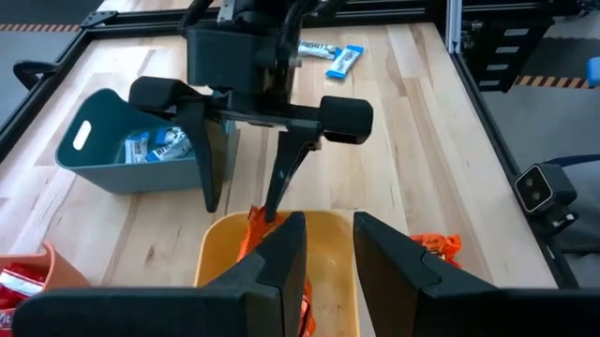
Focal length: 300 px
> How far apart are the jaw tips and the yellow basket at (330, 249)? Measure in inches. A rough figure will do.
9
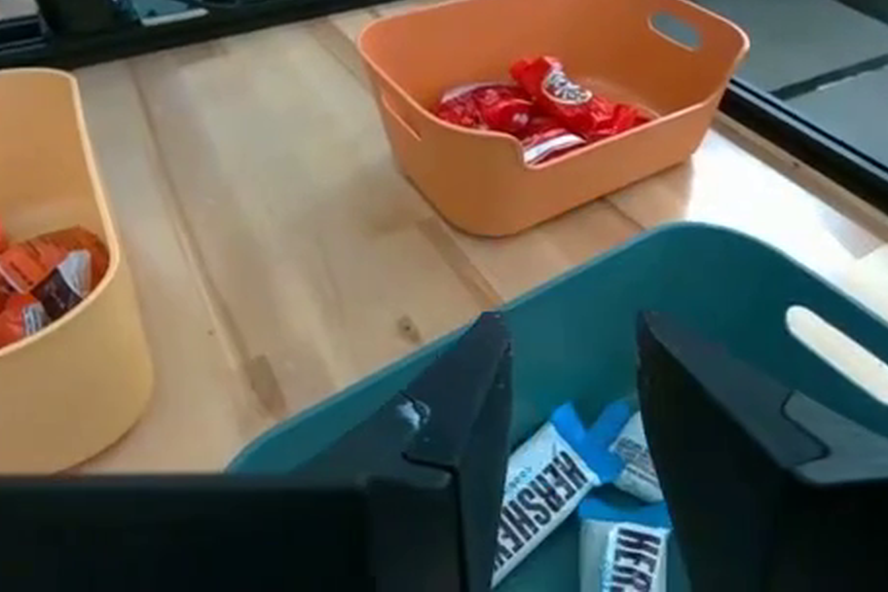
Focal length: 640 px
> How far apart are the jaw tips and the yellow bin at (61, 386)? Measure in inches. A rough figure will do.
8
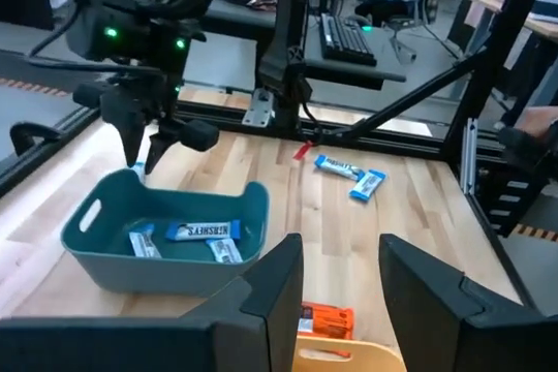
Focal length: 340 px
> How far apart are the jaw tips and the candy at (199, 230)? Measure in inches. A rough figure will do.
15
